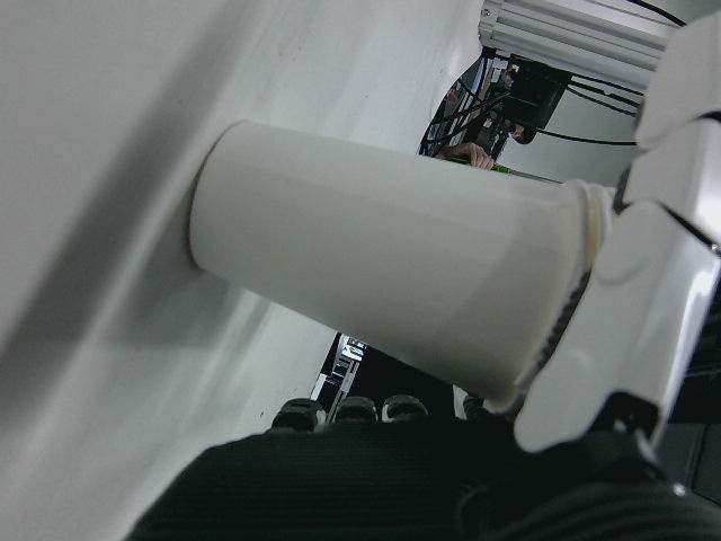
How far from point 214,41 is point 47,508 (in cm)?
13.7

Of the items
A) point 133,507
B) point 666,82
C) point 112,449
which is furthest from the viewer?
point 133,507

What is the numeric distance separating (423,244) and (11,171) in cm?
8.5

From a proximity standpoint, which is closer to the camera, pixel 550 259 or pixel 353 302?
pixel 550 259

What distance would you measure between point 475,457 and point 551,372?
0.02 metres

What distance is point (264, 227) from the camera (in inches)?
5.69

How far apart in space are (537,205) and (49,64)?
10.5 centimetres

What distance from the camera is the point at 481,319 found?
0.400 feet

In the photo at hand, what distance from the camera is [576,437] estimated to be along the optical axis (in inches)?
2.95

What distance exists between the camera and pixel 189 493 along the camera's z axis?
0.08 m

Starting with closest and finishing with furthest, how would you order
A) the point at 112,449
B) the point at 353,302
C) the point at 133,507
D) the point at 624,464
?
the point at 624,464 → the point at 353,302 → the point at 112,449 → the point at 133,507

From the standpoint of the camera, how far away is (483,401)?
0.14m

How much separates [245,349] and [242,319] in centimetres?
2.6

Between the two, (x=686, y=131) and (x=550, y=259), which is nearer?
(x=686, y=131)

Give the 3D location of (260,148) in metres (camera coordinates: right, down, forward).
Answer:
(-0.029, -0.037, 0.152)

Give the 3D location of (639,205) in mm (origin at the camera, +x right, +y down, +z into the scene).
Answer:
(44, -11, 83)

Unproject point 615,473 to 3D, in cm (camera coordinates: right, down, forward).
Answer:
(3.3, 2.6, 6.7)

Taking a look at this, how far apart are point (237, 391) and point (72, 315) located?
0.16 m

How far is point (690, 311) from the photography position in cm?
7.5

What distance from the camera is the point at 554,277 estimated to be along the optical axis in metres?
0.12

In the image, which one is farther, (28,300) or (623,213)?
(28,300)

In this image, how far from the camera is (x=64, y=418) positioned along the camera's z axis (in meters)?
0.14

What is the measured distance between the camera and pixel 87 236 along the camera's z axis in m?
0.12
